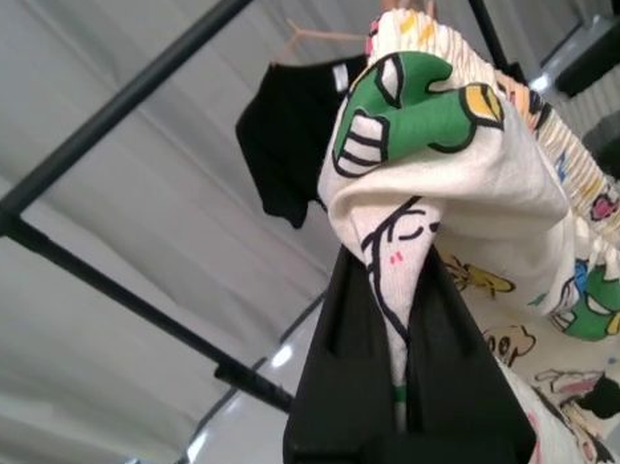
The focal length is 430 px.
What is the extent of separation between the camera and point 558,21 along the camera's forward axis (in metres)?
1.85

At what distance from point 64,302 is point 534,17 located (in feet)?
6.86

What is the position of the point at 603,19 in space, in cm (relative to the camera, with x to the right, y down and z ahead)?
(133.6, -97.4, 184.7)

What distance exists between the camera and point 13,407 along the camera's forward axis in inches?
51.89

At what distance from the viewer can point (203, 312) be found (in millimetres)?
1562

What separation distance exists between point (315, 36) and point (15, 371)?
1353 mm

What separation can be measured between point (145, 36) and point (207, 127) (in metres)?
0.29

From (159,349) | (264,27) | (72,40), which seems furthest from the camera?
(159,349)

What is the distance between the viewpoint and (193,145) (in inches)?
53.21

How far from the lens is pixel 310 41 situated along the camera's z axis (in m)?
1.34

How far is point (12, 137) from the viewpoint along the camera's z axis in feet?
3.68

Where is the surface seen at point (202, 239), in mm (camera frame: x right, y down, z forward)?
(-358, 26, 1487)

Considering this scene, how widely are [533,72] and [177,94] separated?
1.50 meters

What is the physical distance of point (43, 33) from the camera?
1079 mm

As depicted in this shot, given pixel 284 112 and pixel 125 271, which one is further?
pixel 125 271

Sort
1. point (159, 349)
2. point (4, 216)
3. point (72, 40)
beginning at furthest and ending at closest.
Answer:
point (159, 349), point (72, 40), point (4, 216)

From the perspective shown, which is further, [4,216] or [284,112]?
[284,112]

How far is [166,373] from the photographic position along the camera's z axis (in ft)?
5.27

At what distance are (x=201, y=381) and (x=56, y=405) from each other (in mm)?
469

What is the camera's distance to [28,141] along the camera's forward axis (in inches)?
44.82

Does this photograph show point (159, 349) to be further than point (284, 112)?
Yes

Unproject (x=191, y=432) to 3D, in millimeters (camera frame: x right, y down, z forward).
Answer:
(-452, 780, 1689)

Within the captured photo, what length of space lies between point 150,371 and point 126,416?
0.550 feet
